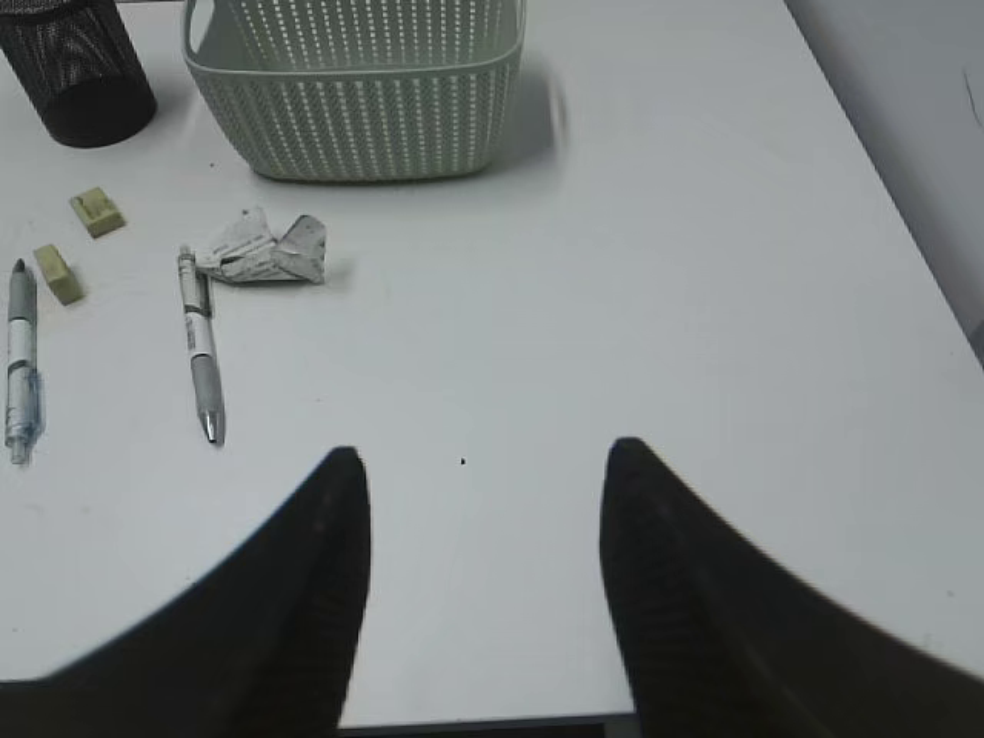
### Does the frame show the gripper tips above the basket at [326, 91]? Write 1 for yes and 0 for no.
0

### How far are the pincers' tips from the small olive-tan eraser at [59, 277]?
401 mm

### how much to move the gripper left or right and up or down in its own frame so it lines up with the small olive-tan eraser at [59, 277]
left: 238 mm, down: 73 mm

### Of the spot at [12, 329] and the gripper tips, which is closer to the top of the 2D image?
the spot at [12, 329]

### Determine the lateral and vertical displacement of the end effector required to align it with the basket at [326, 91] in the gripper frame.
left: 86 mm, up: 23 mm

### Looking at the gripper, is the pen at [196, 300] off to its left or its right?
left

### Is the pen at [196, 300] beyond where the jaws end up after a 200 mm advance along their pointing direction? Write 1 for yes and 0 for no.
1

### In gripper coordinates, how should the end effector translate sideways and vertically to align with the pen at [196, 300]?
left: 164 mm, down: 88 mm

